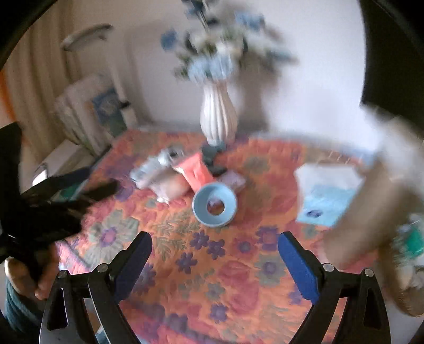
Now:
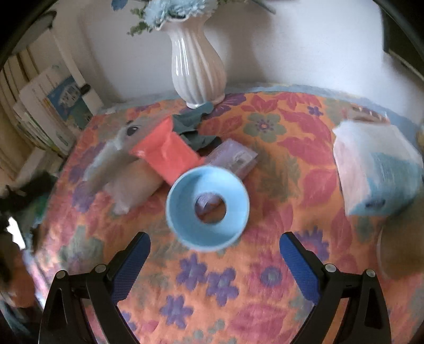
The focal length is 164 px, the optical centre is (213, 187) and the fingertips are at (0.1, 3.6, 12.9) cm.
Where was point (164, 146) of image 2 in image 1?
[196, 169]
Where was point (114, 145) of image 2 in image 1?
[159, 160]
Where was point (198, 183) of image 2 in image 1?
[211, 192]
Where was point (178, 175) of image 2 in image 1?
[200, 186]
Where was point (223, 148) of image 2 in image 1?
[227, 174]
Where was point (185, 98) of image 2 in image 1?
[206, 135]
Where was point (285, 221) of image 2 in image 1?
[256, 219]
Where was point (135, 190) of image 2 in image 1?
[172, 191]
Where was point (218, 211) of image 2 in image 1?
[219, 209]
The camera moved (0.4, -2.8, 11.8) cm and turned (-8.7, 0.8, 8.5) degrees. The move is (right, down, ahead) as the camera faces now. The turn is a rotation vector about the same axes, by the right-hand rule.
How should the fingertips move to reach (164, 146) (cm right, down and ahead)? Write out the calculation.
In image 1: (196, 169)
Lens distortion: small
Corrected for the turn = (196, 169) rotated by (8.7, -0.8, -8.5) degrees = (189, 146)
Shift in x = 189 - 164 = 25 px
Pixels from centre = 189 - 213 = -24 px
Depth = (focal length * move right - pixels from centre * move ahead) / shift = (164 * 0.4 - (-24) * 11.8) / 25 = (65.6 - (-283.2)) / 25 = 348.8 / 25 = 14.0 cm
Right of the camera ~ -4.4 cm
Down from the camera ~ -3.8 cm
From the fingertips = (right, down, depth) - fingertips = (-4.4, -3.8, 14.0) - (0.1, 3.6, 12.9) = (-4.5, -7.4, 1.1) cm
Between the fingers? no
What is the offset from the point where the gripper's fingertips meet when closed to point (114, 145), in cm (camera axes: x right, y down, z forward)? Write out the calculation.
In image 1: (159, 160)
Lens distortion: too large to triangulate
Depth ~ 17.7 cm
Right of the camera ~ -12.7 cm
Down from the camera ~ -5.5 cm
From the fingertips = (right, down, depth) - fingertips = (-12.7, -5.5, 17.7) - (0.1, 3.6, 12.9) = (-12.8, -9.1, 4.8) cm
Between the fingers? no
